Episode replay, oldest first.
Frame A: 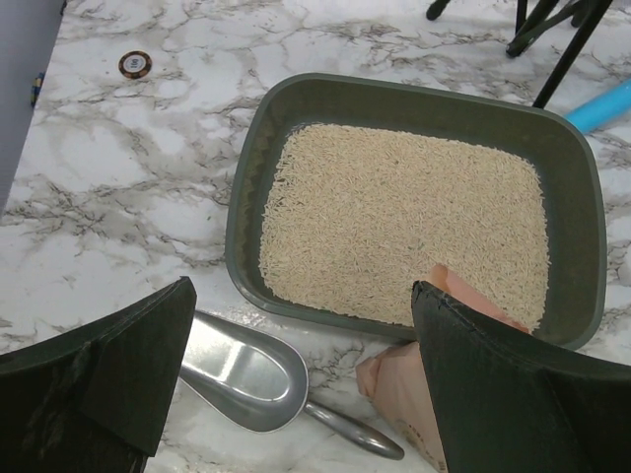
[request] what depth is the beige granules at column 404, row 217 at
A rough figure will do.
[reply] Looks like 17 in.
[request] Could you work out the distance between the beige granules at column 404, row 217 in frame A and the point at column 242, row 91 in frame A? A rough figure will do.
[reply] approx 10 in
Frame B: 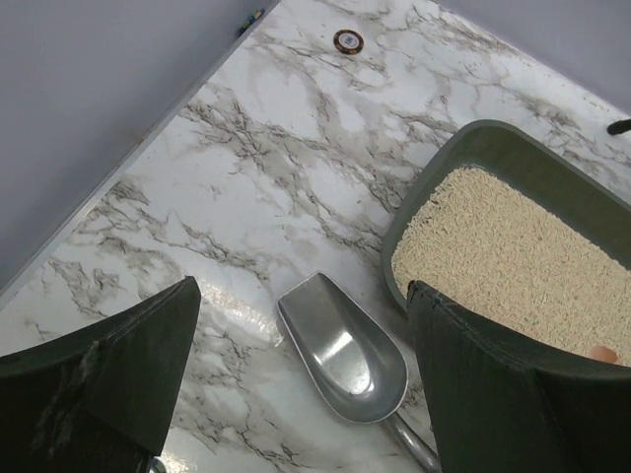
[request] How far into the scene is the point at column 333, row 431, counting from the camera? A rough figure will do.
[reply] I'd say 14 in.
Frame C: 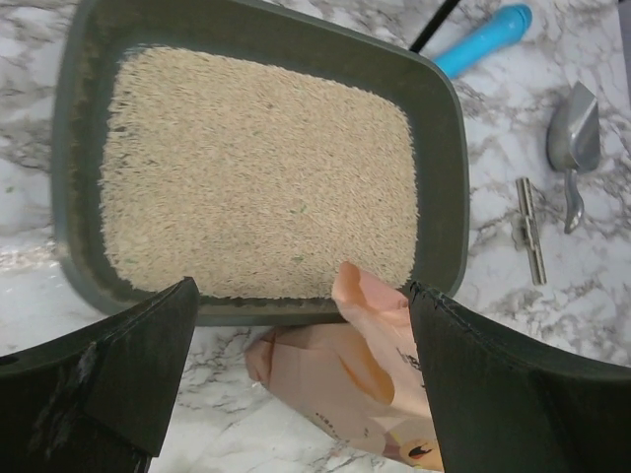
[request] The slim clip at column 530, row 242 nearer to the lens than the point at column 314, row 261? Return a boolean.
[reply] False
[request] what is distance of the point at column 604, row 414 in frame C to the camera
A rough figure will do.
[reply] It's roughly 2 in from the lens.
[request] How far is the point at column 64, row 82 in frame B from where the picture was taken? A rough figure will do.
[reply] Depth: 13 in.
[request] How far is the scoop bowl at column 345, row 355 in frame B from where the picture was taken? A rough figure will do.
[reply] It's about 15 in away.
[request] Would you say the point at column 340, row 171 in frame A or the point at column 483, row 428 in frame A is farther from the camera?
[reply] The more distant is the point at column 340, row 171 in frame A.
